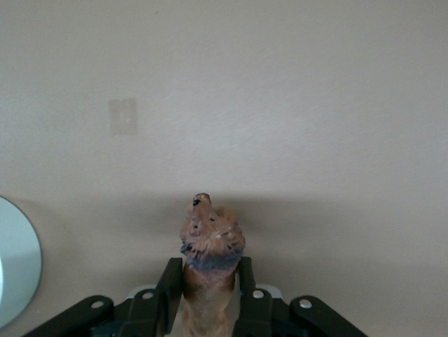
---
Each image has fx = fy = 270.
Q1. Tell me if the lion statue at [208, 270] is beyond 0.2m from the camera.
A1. No

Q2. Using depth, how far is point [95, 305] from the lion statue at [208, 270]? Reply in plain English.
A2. It comes to 0.050m.

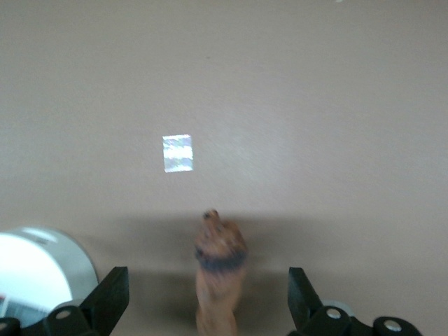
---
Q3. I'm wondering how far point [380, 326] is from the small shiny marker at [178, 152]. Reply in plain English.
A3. Around 0.179m, point to point.

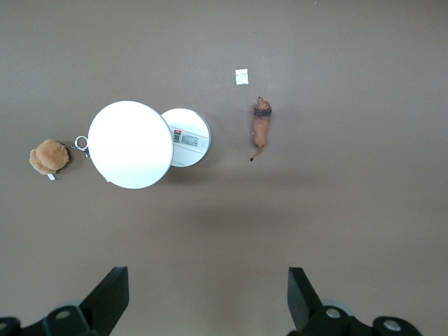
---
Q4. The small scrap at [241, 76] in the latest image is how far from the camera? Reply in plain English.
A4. 0.543m, roughly.

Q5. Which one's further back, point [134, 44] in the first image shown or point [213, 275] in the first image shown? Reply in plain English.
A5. Point [134, 44] in the first image shown is the farther one.

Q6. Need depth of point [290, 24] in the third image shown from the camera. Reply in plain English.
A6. Close to 0.519m.

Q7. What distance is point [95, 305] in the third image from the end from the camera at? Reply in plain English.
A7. Maybe 0.107m.

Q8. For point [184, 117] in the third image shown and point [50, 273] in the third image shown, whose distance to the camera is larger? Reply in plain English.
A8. Point [50, 273] in the third image shown.

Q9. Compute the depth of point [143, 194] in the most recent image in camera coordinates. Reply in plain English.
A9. I'd estimate 0.604m.

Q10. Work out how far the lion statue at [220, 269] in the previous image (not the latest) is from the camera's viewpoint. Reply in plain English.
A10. I'd estimate 0.163m.

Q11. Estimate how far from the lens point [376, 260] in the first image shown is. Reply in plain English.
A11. Estimated at 0.203m.

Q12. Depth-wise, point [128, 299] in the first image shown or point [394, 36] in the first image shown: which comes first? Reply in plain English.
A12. It's point [128, 299] in the first image shown.

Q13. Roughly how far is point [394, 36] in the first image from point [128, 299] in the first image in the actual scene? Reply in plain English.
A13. It comes to 0.245m.

